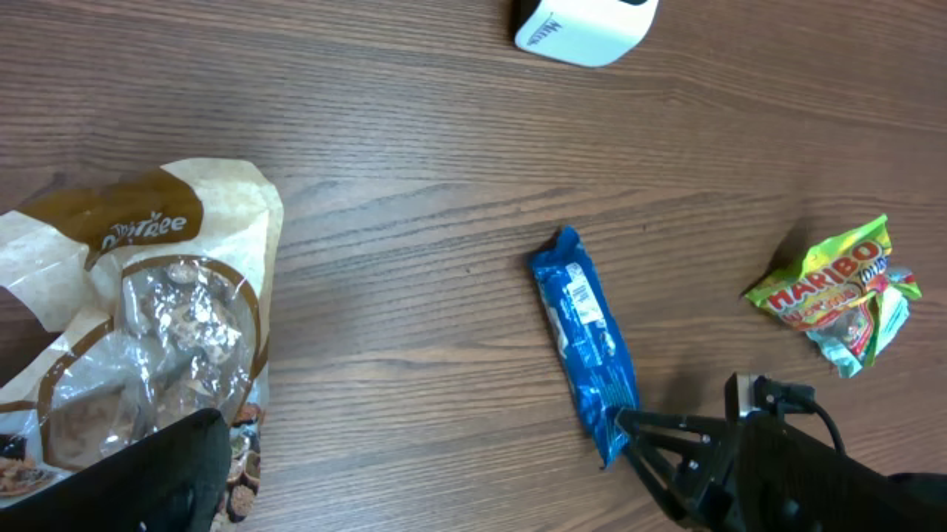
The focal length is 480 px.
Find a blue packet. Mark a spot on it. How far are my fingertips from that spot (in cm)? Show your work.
Where the fingertips would meet: pixel (469, 437), depth: about 9.5 cm
Blue packet: pixel (594, 349), depth: about 37.3 cm
Ahead = object depth - fingertip depth = 37.3 - 9.5 = 27.8 cm
Right of the fingertips: about 9.4 cm
Down from the fingertips: about 3.0 cm
Straight-line distance = sqrt(ahead^2 + right^2 + down^2) = sqrt(27.8^2 + 9.4^2 + 3.0^2) = 29.5 cm
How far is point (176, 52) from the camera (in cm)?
28.2
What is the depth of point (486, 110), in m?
0.360
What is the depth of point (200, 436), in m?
0.084
